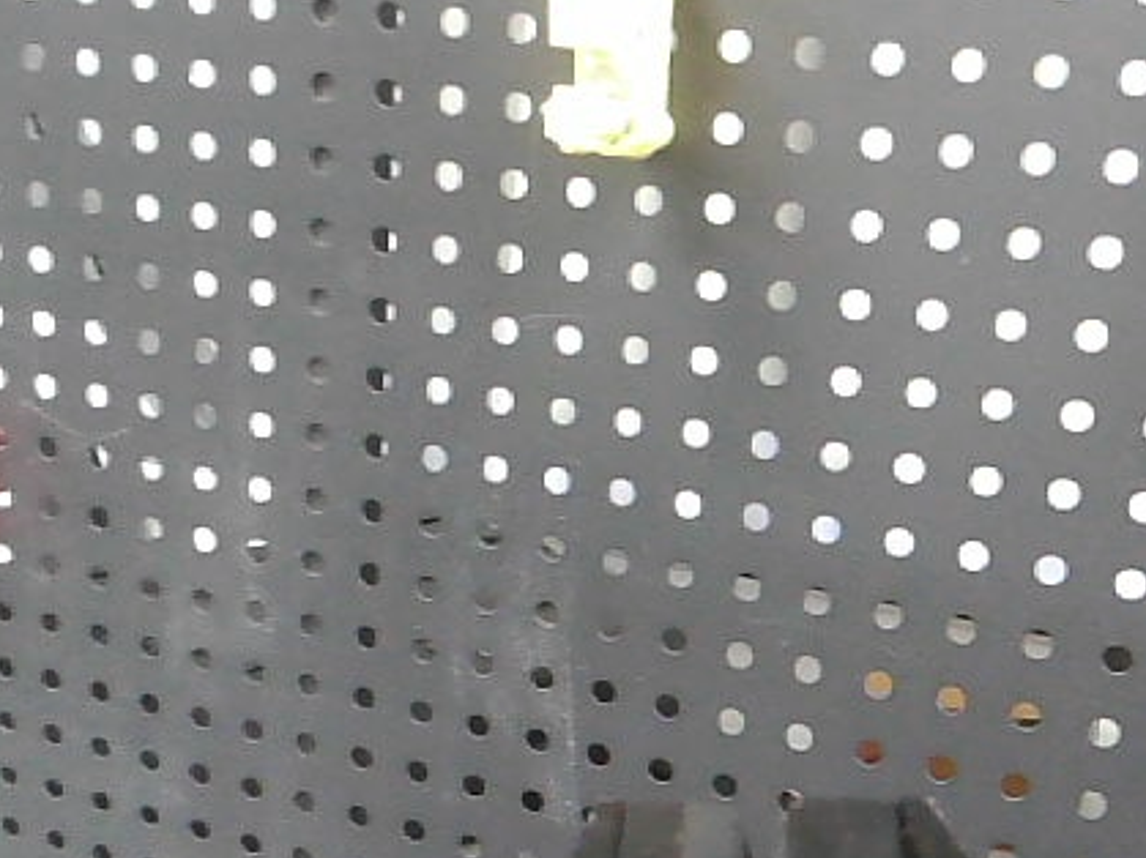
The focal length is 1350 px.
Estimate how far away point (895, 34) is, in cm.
26.4
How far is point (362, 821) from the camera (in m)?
0.354
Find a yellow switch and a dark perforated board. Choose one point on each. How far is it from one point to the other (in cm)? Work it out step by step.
Yellow switch: at (611, 20), depth ≈ 25.8 cm
Dark perforated board: at (477, 487), depth ≈ 31.8 cm
Difference in the image plane ≈ 9.5 cm
Depth difference = 31.8 - 25.8 = 6.0 cm
Distance = √(difference in the image plane² + depth difference²) = √(9.5² + 6.0²) = 11.2 cm
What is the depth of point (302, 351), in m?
0.326
